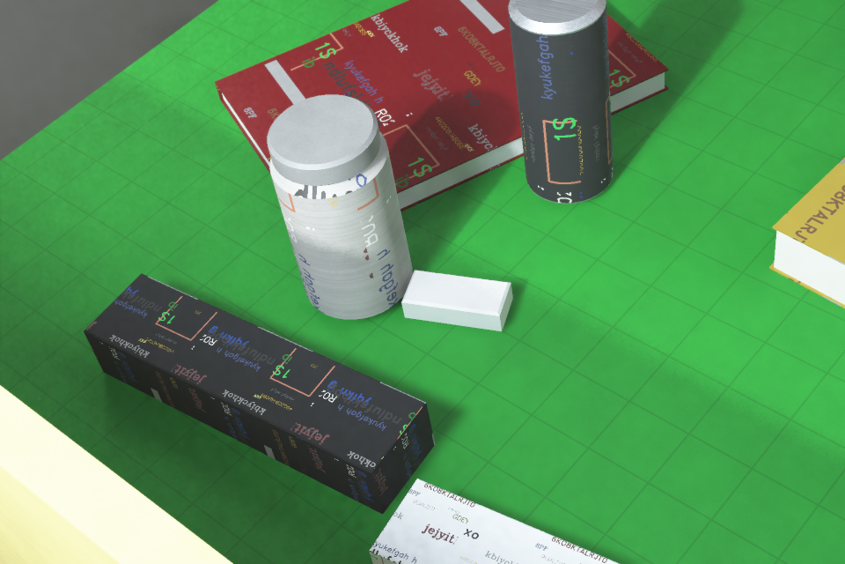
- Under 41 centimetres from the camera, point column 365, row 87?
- no
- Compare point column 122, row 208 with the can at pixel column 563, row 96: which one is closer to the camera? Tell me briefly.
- The can at pixel column 563, row 96.
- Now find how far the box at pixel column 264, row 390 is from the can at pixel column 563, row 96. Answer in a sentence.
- The distance is about 23.0 centimetres.
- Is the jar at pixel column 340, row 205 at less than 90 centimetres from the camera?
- yes
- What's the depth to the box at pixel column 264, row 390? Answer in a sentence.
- I'd say 69.5 centimetres.
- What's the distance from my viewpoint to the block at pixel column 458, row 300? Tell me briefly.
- Looks like 74.9 centimetres.
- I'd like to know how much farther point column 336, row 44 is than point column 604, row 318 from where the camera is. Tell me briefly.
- 17.4 centimetres behind.
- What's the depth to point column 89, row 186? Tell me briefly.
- Looks like 88.1 centimetres.
